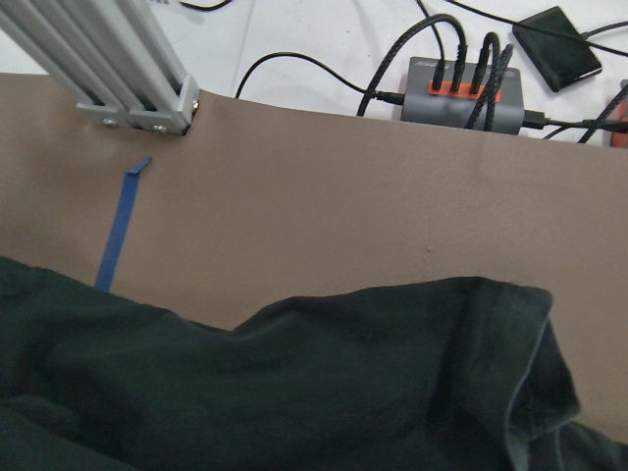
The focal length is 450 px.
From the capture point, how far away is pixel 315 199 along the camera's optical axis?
0.274 metres

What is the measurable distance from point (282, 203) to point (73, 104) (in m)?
0.158

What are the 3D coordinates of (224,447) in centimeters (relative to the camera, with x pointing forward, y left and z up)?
(21.8, 4.4, -10.3)

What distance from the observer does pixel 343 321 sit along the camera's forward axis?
24.7 centimetres

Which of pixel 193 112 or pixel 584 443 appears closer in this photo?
pixel 584 443

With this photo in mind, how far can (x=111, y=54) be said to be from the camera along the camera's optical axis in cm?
22.0

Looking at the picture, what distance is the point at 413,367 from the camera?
0.782ft

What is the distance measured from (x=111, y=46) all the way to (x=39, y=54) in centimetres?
4.2

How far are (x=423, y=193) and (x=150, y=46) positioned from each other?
6.65 inches

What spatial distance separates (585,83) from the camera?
395 mm

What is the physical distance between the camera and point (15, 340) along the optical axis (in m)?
0.237

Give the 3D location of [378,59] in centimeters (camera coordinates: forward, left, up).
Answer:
(41.5, -5.8, 16.0)

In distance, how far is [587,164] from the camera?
0.883ft

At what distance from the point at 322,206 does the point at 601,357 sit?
17.4 centimetres

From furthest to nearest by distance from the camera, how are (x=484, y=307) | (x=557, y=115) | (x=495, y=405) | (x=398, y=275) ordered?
1. (x=557, y=115)
2. (x=398, y=275)
3. (x=484, y=307)
4. (x=495, y=405)

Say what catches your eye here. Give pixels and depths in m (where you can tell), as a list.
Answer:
- aluminium post (129, 78): 0.238 m
- cable hub (462, 94)

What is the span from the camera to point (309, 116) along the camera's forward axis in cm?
28.8

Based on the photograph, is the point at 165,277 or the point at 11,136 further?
the point at 11,136
